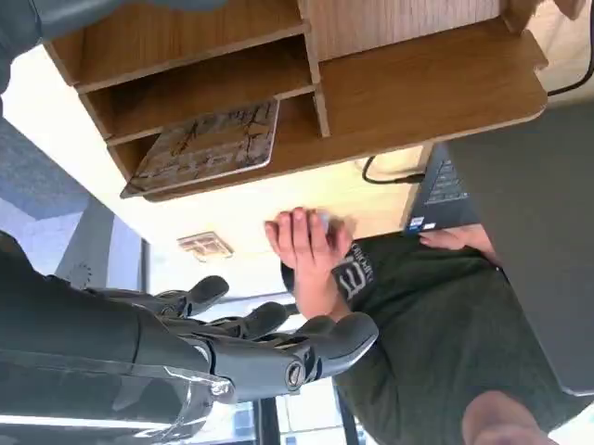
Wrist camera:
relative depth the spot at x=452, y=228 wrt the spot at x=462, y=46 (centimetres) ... 42.6
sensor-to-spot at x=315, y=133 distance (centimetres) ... 19.5
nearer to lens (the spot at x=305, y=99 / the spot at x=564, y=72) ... spot at x=305, y=99
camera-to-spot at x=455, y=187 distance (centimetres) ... 50.3
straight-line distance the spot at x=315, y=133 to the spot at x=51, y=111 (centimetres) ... 24.1
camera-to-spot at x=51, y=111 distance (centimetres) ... 30.9
